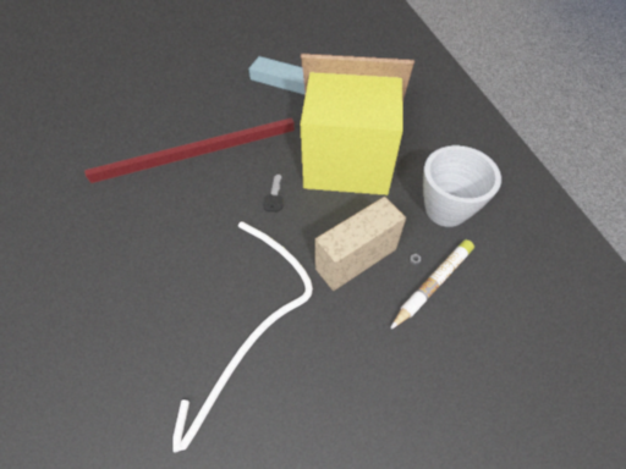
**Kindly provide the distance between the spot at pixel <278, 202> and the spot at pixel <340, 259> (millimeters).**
138

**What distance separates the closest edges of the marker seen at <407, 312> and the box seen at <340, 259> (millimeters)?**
46

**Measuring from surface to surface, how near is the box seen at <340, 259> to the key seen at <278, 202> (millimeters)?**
85

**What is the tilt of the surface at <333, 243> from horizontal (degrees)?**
0

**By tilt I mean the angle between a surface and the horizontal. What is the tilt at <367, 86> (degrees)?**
0

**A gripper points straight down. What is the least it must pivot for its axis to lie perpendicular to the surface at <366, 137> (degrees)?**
90

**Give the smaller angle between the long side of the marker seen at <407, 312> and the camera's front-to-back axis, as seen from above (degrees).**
46

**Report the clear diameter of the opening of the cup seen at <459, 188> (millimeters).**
65

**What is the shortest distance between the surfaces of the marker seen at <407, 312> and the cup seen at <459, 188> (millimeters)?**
21

